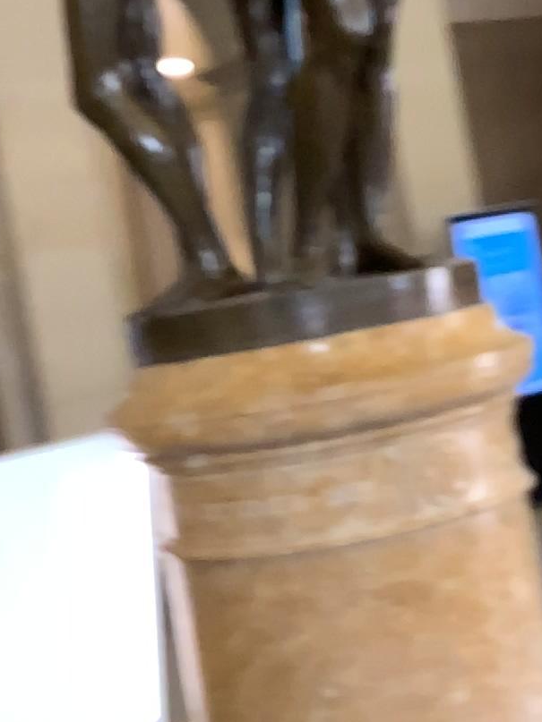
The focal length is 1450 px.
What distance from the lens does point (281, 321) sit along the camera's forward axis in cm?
162

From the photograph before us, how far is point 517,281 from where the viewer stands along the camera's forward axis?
176 centimetres

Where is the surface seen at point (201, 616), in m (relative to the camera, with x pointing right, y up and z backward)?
(-0.08, -0.29, -1.68)

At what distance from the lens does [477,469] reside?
1614 mm

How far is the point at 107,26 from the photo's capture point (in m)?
1.71

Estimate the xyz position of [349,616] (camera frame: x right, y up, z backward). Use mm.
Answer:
(86, -278, -1598)

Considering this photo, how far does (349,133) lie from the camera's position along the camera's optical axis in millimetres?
1633

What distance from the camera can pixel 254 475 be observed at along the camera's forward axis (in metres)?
1.59

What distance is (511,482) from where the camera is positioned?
1.66m

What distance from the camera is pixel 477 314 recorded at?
1643mm

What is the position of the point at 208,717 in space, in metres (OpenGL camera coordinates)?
(-0.07, -0.41, -1.69)

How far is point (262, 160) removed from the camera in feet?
6.19
